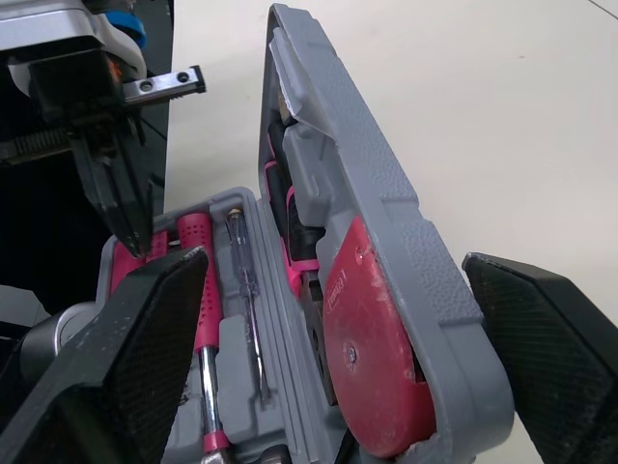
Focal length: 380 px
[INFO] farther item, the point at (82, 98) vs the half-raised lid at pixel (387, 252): the point at (82, 98)
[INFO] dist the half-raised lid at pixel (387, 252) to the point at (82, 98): 15.5 cm
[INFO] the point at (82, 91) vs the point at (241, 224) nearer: the point at (82, 91)
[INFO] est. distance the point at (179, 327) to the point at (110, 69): 14.0 cm
